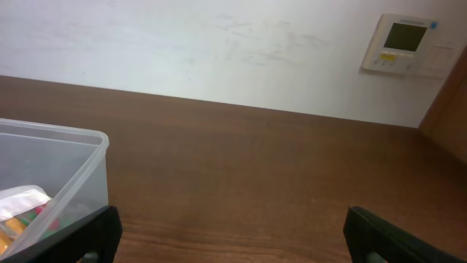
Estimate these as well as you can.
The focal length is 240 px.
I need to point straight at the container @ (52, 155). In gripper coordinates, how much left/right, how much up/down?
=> left by 206 mm; down by 67 mm
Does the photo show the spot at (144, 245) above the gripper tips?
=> no
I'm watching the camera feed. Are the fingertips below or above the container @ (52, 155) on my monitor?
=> below
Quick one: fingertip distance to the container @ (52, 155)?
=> 269 mm
